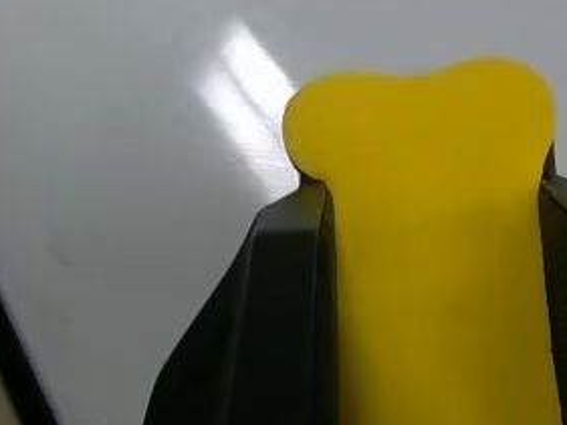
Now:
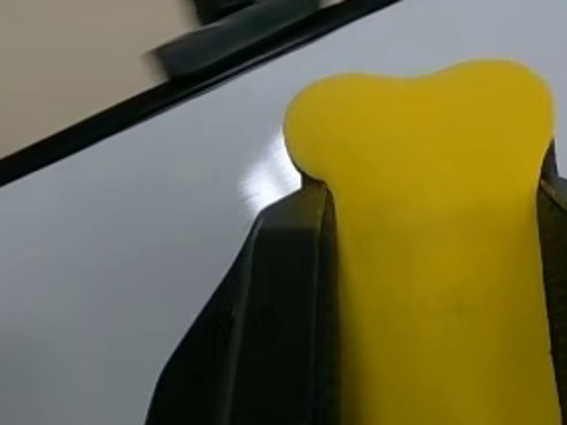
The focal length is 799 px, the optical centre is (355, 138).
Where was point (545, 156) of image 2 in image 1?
on the gripper
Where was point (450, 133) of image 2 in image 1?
moved
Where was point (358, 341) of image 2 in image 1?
moved
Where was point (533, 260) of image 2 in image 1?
on the gripper
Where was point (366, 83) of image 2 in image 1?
moved
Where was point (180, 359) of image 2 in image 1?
on the gripper
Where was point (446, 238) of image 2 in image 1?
moved
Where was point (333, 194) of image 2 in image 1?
on the gripper
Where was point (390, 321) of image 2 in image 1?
moved
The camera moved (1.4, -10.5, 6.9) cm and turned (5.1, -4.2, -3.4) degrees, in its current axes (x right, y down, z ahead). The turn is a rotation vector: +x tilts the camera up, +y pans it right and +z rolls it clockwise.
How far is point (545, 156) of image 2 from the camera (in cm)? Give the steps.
Same point in image 1: it moves with the camera, so can't triangulate
Depth ~ 10.5 cm
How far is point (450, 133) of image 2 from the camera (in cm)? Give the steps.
Same point in image 1: it moved, so can't triangulate
Depth ~ 10.6 cm
